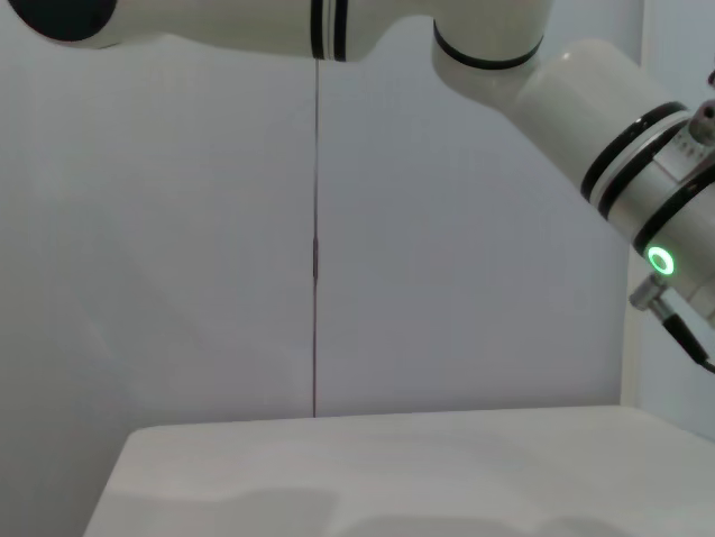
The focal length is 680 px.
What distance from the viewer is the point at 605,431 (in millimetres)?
722

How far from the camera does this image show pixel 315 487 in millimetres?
562

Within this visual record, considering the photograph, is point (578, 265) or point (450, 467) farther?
point (578, 265)

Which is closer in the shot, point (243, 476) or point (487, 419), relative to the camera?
point (243, 476)

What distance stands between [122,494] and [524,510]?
0.314m

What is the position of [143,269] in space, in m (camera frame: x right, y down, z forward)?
(-0.215, 0.001, 0.689)

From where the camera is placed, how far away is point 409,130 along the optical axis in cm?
73.1

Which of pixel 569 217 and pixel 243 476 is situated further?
pixel 569 217

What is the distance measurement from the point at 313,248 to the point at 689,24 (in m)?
0.456

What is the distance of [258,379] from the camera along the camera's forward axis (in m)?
0.727

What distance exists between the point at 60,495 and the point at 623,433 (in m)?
0.582

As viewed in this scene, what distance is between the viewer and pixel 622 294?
80.7cm

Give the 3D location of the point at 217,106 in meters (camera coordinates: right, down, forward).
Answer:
(-0.140, -0.163, 0.686)

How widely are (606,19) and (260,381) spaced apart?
553mm

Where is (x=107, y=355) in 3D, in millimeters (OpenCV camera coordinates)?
(-251, 87, 689)

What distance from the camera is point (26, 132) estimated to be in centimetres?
65.1

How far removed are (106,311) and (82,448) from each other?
0.141m

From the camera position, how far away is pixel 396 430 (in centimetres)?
70.5

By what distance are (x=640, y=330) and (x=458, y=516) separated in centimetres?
38.3

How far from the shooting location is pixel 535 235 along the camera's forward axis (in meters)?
0.777

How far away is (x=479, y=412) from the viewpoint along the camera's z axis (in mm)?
776
